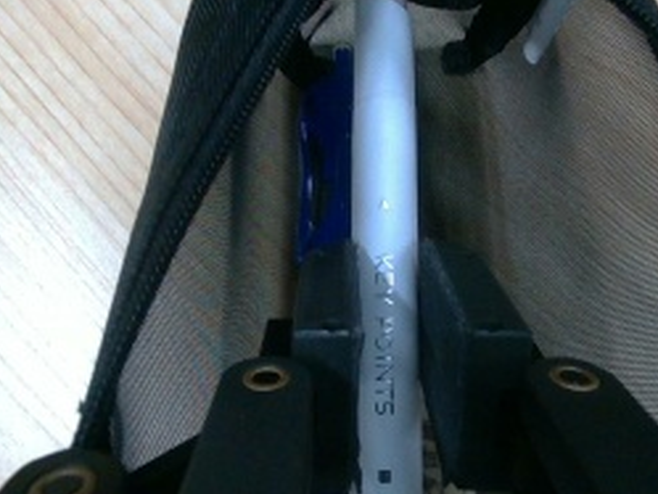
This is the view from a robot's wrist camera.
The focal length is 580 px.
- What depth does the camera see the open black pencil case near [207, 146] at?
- 6.3 centimeters
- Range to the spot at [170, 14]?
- 16.3 centimeters
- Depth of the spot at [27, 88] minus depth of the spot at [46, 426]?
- 2.1 centimeters
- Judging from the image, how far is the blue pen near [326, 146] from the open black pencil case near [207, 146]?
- 7.6 centimeters
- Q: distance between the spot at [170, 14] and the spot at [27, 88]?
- 4.4 centimeters
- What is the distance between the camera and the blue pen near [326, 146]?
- 13.7 centimeters
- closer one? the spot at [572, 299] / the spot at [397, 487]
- the spot at [397, 487]
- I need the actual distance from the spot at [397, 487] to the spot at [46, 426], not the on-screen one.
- 9.3 centimeters
